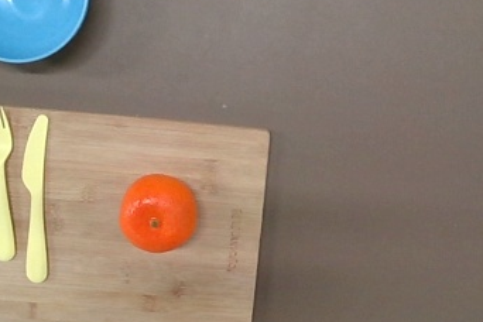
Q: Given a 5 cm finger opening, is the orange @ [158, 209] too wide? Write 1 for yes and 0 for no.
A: 1
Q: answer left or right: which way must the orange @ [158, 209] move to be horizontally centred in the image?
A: Right.
